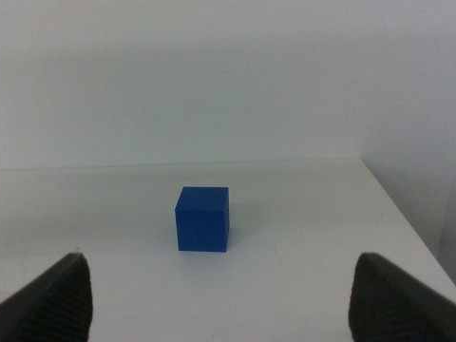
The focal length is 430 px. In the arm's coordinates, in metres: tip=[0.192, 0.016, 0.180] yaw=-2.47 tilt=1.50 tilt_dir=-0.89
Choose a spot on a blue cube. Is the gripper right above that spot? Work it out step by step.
Blue cube: pixel (201, 208)
Spot straight below the gripper: below the image
Gap right in the image ≈ -0.009 m
Gap up in the image ≈ 0.275 m
Image right, in the arm's axes = (cos(yaw), sin(yaw)) = (cos(-2.47), sin(-2.47)) = (-0.783, -0.622)
Image up, in the arm's axes = (-sin(yaw), cos(yaw)) = (0.622, -0.783)
Move = gap right × image right + gap up × image up = -0.009 × (-0.783, -0.622) + 0.275 × (0.622, -0.783) = (0.178, -0.210) m
Target = tip + move = (0.192, 0.016) + (0.178, -0.210) = (0.370, -0.194) m
Length of the move = √(0.178² + (-0.210)²) = 0.275 m
Lined up (within 0.02 m)? 0.275 ≥ 0.02, so no
